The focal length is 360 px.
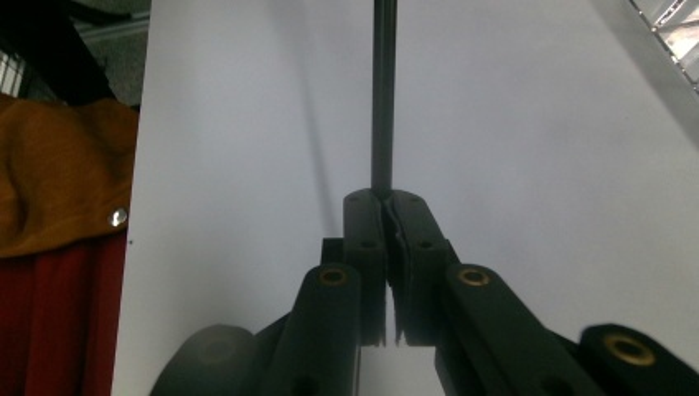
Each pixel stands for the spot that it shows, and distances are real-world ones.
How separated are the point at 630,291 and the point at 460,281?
5.56 inches

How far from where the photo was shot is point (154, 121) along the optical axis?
8.30 inches

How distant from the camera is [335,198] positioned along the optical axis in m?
0.184

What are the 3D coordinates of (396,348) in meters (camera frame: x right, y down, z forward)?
(0.021, 0.066, 0.155)

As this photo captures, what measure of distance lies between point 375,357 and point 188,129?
0.160 m

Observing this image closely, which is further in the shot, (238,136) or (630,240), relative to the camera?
(238,136)

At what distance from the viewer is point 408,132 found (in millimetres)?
197

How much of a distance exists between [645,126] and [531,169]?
6.8 cm

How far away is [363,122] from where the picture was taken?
0.202 metres

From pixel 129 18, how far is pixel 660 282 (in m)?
1.487

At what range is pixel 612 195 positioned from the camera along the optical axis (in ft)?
0.577

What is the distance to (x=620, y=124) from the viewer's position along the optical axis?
0.626 ft

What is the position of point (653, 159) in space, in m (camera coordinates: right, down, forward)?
(0.156, -0.019, 0.182)

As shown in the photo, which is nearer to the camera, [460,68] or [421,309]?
[421,309]

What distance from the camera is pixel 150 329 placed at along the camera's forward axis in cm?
16.2

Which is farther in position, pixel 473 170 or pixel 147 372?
pixel 473 170

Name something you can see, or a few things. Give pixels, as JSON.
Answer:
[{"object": "pen", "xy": [383, 99]}]

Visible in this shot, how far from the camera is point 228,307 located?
165mm
